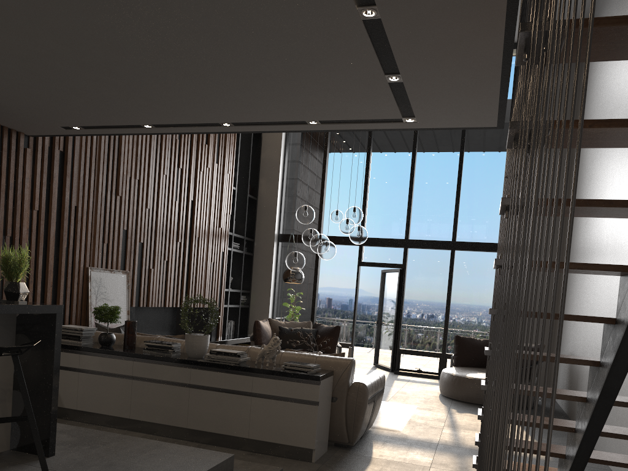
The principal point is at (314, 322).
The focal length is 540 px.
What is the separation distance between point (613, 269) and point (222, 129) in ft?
10.9

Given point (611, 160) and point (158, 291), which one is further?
point (158, 291)

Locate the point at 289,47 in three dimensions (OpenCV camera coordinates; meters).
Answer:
(-0.13, -1.48, 2.89)

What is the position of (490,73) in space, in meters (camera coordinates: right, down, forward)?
(0.99, -1.40, 3.03)

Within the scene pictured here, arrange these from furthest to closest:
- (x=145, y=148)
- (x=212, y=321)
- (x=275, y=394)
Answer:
1. (x=145, y=148)
2. (x=212, y=321)
3. (x=275, y=394)

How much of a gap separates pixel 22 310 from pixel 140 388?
1.92 meters

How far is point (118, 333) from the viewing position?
5368 mm

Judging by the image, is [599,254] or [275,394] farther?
[599,254]

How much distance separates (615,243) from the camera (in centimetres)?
539

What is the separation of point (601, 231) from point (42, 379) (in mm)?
5870

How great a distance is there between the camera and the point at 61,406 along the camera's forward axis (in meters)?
4.98

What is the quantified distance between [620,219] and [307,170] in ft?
21.4

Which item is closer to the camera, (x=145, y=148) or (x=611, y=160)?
(x=611, y=160)

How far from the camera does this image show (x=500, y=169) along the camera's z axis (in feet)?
31.4

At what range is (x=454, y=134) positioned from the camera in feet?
32.1

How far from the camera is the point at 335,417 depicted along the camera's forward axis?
465cm

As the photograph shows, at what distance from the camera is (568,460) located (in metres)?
3.30

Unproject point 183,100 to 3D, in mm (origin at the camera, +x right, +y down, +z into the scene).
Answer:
(-941, -1596, 3859)

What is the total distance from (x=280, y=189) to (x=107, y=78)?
723 cm

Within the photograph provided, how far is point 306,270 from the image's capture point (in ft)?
35.1

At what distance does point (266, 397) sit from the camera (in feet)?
14.4

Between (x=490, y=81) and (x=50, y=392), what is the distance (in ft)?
10.4

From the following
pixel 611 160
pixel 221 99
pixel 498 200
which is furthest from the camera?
pixel 498 200
